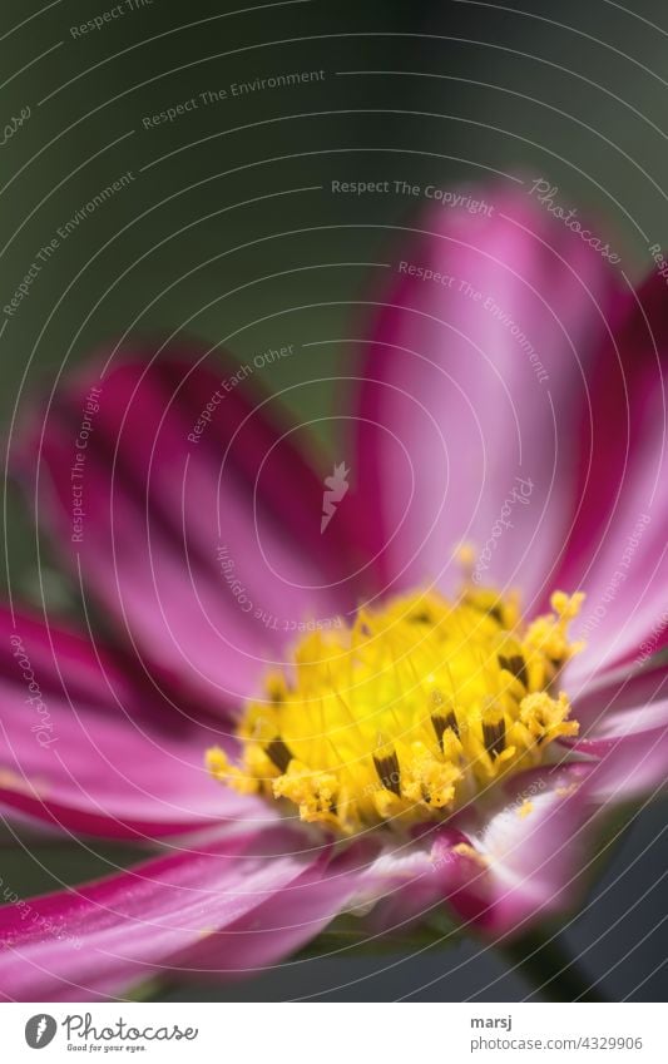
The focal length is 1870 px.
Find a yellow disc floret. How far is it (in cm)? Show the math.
Position in the image: (406, 709)
Edges: (218, 777), (579, 646)
Size in pixels = √((579 - 218)² + (777 - 646)²) = 384 px
Physical size ≈ 1.5 cm
Depth = focal length · physical size / size in pixels = 1870 · 1.5 / 384 = 7.3 cm
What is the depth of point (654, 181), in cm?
7.8
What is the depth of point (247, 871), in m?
0.069
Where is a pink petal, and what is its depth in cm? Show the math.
Position in the image: (479, 392)
Edges: (438, 580), (516, 193)
Size in pixels = √((516 - 438)² + (580 - 193)²) = 395 px
Physical size ≈ 1.6 cm
Depth = focal length · physical size / size in pixels = 1870 · 1.6 / 395 = 7.6 cm
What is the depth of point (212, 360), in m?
0.078
